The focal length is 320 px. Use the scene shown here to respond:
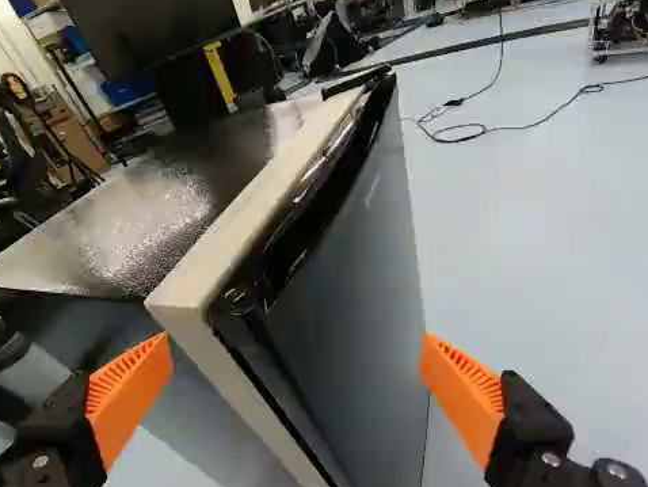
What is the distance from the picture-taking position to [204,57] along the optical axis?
11.772 ft

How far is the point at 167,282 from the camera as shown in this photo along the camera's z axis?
205 millimetres

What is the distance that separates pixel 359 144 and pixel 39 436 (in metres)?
0.348

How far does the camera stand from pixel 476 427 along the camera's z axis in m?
0.128

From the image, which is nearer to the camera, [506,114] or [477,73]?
[506,114]

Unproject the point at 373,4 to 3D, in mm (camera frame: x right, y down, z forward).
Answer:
(1157, -5708, 8280)

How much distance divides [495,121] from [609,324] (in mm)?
1779

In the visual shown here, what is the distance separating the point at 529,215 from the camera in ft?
4.761

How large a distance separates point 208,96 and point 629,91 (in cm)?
375.1

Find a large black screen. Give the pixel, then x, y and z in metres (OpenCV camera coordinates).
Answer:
(147, 0), at (-1.437, -1.965, 2.630)

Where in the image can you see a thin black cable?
[521, 128]

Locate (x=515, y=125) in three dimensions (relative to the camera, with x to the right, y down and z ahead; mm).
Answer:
(1214, -744, 2215)

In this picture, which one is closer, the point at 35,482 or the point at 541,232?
the point at 35,482

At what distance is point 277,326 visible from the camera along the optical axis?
188 mm

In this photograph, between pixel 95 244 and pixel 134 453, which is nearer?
pixel 95 244

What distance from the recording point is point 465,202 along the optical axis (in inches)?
64.67

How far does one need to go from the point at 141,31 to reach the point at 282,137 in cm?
341.4

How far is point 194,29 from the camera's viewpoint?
2995mm

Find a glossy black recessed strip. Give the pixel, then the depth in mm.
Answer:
(313,215), 260 mm

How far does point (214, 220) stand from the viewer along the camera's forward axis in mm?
267
